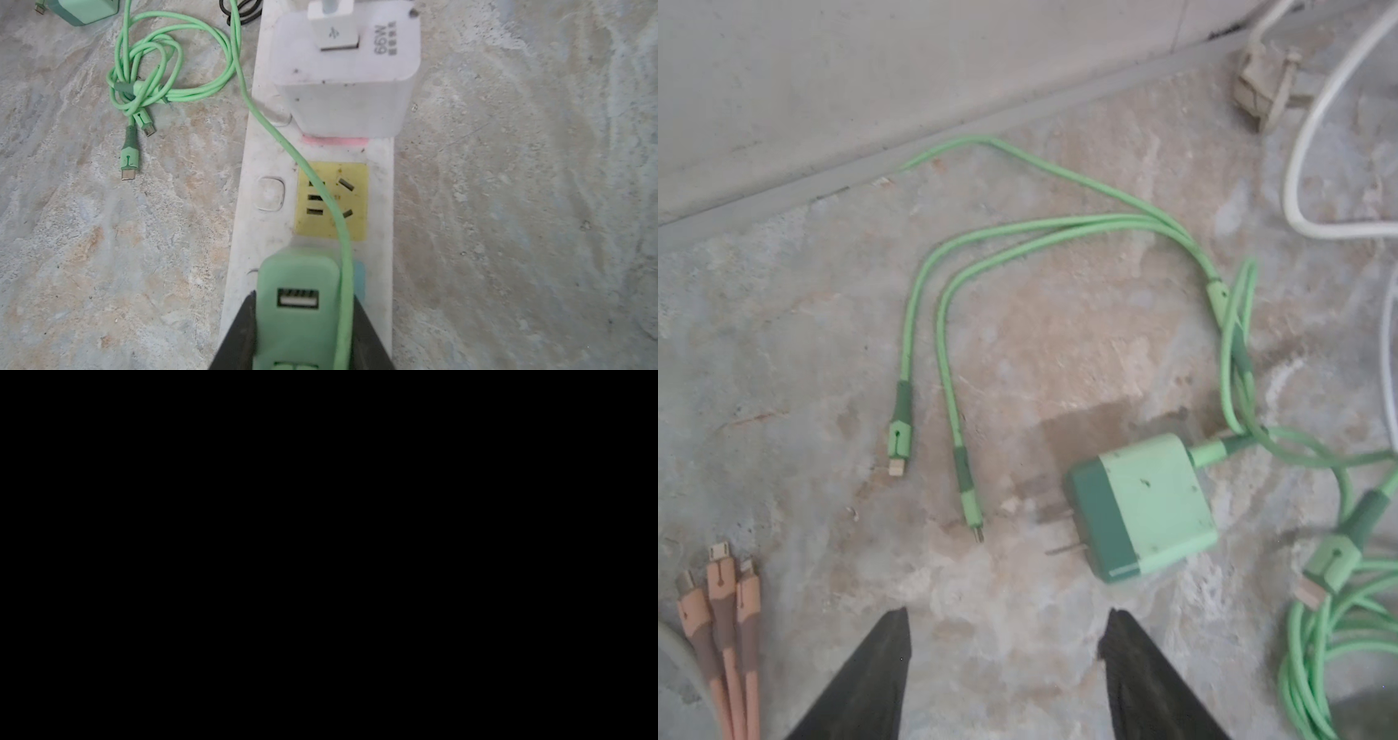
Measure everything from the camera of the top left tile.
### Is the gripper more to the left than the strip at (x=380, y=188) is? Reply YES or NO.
YES.

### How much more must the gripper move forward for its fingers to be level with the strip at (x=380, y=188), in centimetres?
Approx. 4.7 cm.

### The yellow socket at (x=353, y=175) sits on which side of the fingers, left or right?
I'm going with right.

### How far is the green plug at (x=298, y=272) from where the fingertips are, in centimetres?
1.9 cm in a straight line.

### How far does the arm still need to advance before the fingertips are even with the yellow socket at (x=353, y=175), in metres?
Estimated 0.052 m.

